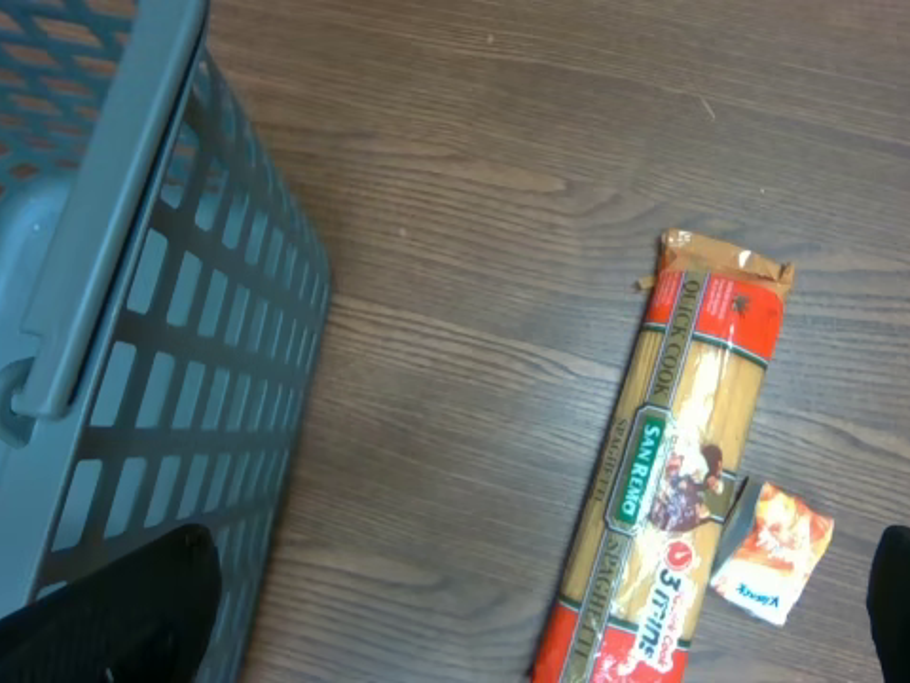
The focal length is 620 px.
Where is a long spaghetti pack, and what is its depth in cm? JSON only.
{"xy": [660, 494], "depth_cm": 37.1}
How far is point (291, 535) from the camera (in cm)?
40.1
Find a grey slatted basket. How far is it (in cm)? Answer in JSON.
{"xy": [129, 268], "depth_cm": 16.3}
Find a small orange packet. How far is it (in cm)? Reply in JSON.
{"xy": [780, 534], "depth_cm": 37.2}
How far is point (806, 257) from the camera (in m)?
0.434
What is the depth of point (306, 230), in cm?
34.8
